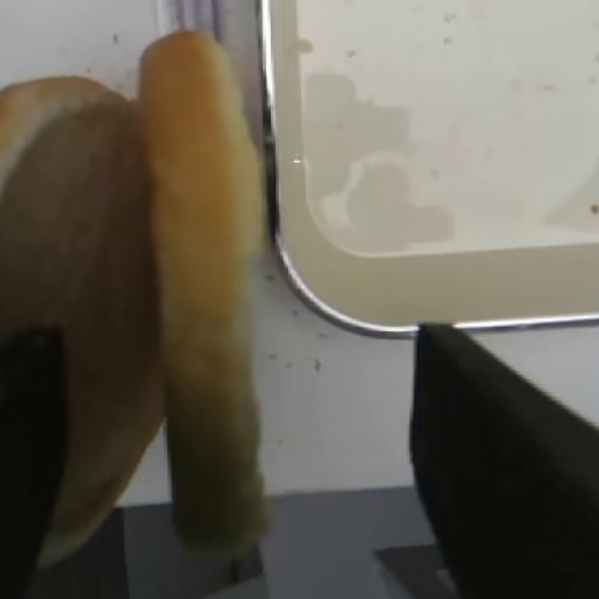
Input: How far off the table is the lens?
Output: 18.9 cm
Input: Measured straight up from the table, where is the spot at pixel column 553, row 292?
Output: 1.8 cm
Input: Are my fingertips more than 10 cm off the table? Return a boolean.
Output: false
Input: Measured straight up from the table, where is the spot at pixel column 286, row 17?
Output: 0.0 cm
